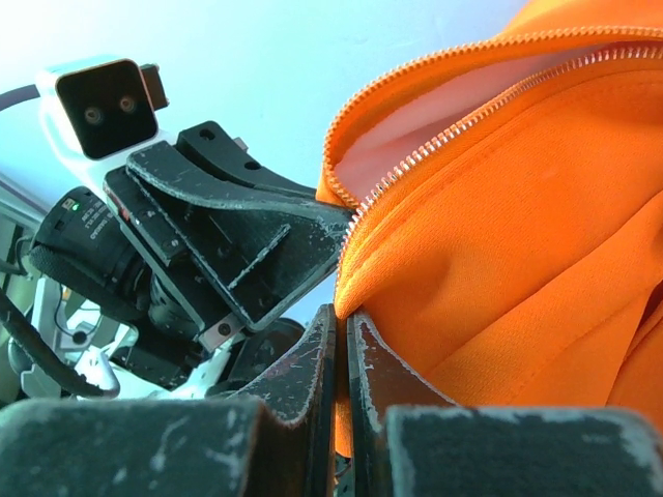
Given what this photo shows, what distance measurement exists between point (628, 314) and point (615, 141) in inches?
2.38

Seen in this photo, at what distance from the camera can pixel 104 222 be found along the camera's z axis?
27.3cm

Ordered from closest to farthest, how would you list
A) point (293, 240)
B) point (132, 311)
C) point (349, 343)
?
point (349, 343) < point (293, 240) < point (132, 311)

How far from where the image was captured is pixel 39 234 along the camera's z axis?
0.264 metres

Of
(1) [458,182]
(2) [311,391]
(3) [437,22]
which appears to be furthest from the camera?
(3) [437,22]

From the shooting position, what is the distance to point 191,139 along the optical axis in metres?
0.221

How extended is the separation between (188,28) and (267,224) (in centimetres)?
45.6

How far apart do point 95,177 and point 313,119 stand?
0.395 meters

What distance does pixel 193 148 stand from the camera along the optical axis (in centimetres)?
21.9

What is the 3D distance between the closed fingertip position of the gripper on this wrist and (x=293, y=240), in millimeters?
46

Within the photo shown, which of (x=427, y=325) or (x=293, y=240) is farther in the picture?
(x=293, y=240)

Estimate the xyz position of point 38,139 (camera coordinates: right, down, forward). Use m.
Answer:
(-0.404, -0.151, 0.639)

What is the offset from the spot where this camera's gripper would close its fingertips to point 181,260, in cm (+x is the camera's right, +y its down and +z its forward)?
(-7.5, -1.6, 6.5)

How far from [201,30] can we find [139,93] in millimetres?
357

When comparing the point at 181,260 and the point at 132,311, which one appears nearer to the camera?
the point at 181,260

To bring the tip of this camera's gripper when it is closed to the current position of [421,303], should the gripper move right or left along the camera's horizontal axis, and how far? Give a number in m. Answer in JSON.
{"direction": "right", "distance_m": 0.023}

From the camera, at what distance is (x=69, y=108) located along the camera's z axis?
21.2cm

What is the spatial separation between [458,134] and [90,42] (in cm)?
58.1

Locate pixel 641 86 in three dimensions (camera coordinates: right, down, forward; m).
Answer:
(0.105, -0.055, 0.144)

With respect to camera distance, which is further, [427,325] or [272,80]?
[272,80]

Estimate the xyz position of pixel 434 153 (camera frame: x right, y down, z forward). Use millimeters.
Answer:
(31, -28, 133)

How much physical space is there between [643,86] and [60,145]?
10.03 inches

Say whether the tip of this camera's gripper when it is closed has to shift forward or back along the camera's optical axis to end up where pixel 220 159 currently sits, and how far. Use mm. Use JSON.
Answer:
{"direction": "forward", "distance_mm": 68}

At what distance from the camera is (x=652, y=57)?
0.456ft

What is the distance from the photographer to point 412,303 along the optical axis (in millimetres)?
139

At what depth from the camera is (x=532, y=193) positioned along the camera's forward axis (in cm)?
14.0

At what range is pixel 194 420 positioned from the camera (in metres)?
0.033
